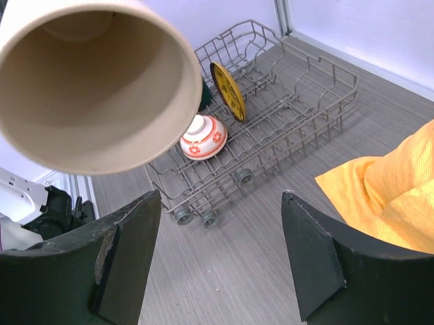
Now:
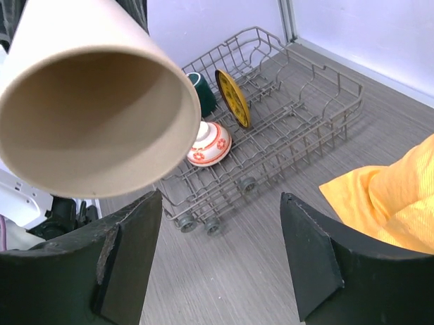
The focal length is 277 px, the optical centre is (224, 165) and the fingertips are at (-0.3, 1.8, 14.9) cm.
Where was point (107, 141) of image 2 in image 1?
[106, 118]
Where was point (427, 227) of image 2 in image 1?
[422, 214]
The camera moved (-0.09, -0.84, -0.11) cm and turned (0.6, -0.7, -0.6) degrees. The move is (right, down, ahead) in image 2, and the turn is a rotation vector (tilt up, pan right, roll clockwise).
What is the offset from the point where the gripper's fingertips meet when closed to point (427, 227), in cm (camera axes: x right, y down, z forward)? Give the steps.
Same point in image 1: (422, 214)
Lens distortion: small
With the camera's turn undone = (422, 214) rotated by (-0.6, 0.7, 0.6) degrees = (427, 220)
Parallax in y = 220 − 227 = -7 px, too small to triangulate
Depth by eye ≈ 29.4 cm
Right of the camera ≈ 21.9 cm
Down from the camera ≈ 6.7 cm
From the fingertips = (right, down, depth) − fingertips = (21.9, 6.7, 29.4) − (-0.3, 1.8, 14.9) = (22.2, 4.9, 14.5) cm
Between the fingers? no
